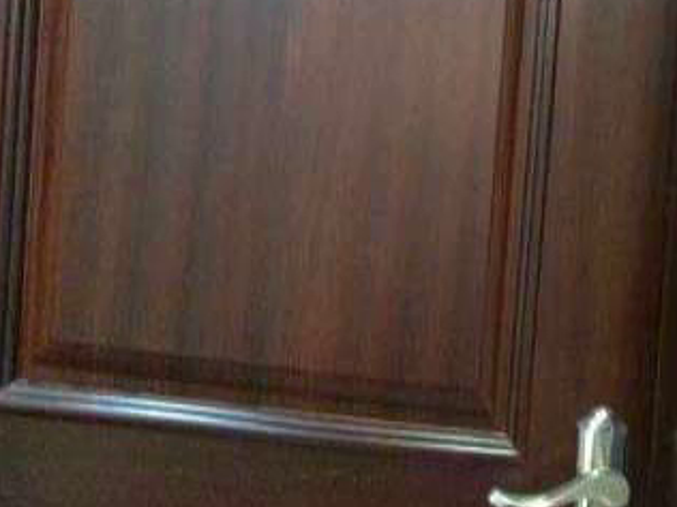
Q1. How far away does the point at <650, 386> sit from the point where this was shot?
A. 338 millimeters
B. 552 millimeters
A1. B. 552 millimeters

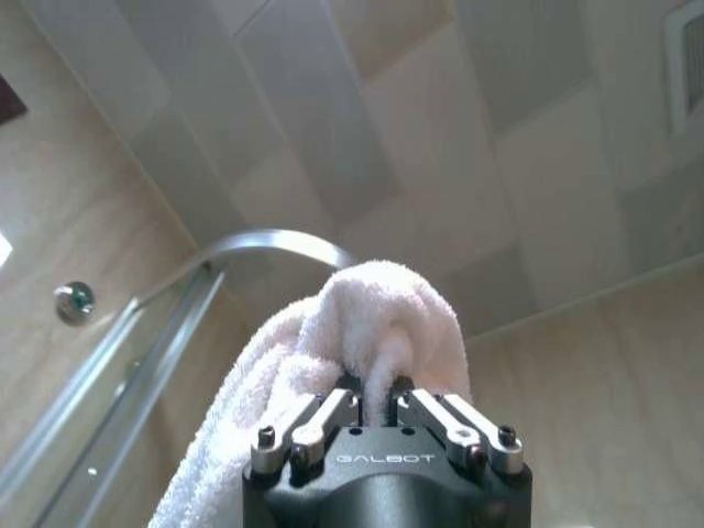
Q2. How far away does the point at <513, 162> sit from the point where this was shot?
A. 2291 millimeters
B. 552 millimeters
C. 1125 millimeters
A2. C. 1125 millimeters

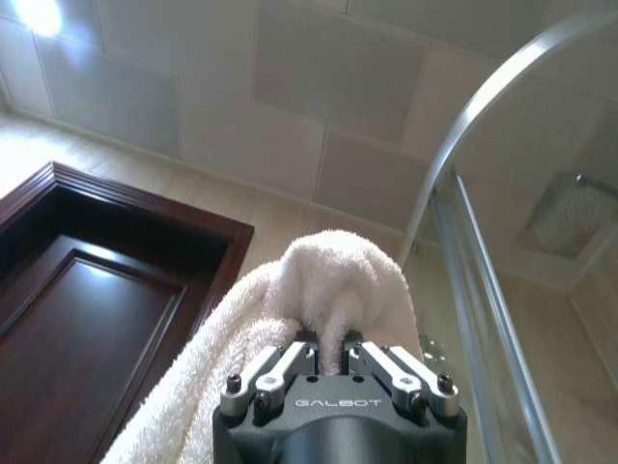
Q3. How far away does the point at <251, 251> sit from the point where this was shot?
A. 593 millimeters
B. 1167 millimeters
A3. B. 1167 millimeters

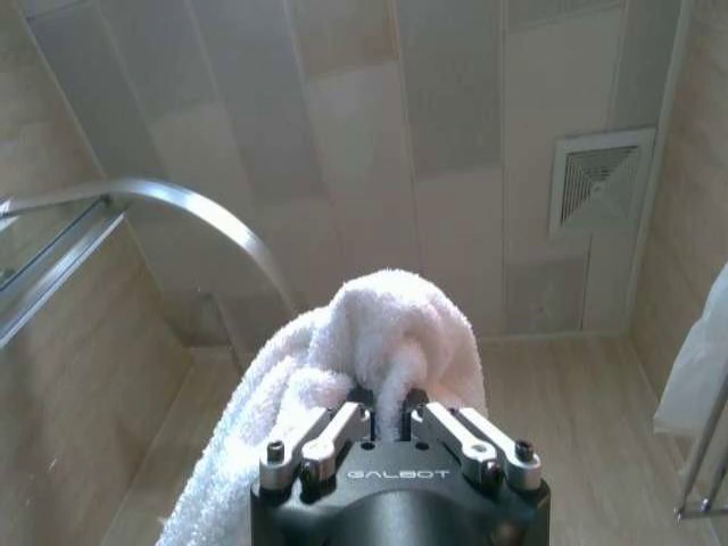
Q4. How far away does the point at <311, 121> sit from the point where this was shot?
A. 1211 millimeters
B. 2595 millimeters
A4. A. 1211 millimeters

